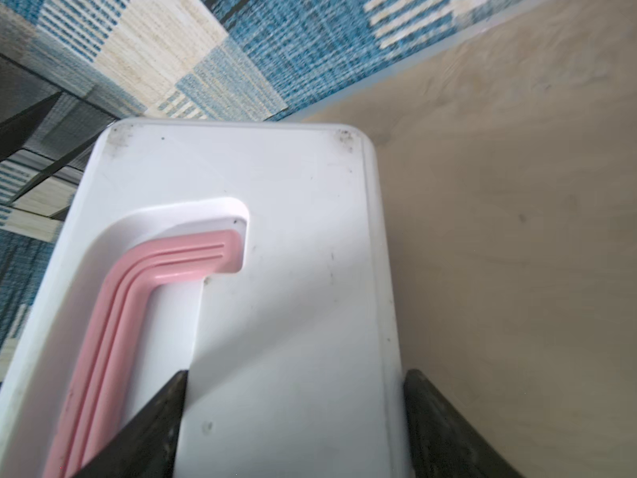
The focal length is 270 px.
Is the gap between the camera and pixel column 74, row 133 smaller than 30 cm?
No
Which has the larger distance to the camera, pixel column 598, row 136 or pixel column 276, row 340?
Pixel column 598, row 136
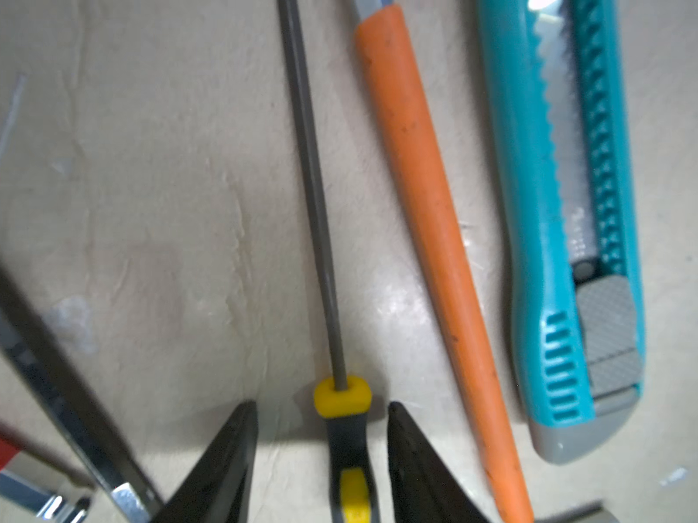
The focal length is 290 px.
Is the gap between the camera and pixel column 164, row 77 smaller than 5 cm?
No
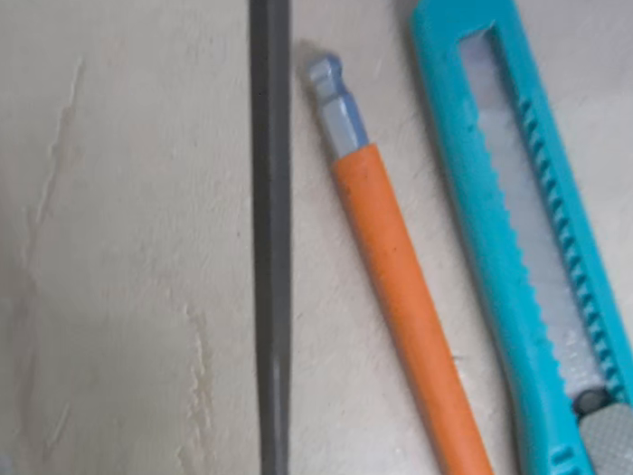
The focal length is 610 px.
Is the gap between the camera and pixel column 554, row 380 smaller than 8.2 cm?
No
